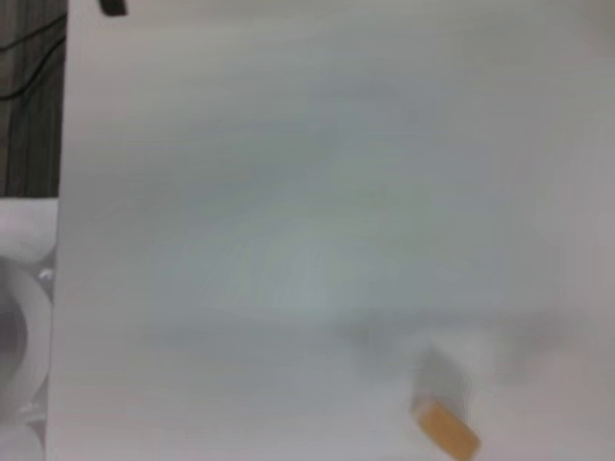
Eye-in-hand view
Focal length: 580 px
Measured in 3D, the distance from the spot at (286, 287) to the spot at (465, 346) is 82 millimetres.
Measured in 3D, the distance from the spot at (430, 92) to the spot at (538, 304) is 109 millimetres.
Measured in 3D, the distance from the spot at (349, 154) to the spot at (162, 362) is 127 millimetres.
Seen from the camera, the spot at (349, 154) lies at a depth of 272 millimetres.
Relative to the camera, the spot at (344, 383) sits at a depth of 252 millimetres.
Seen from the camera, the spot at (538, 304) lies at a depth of 254 millimetres.
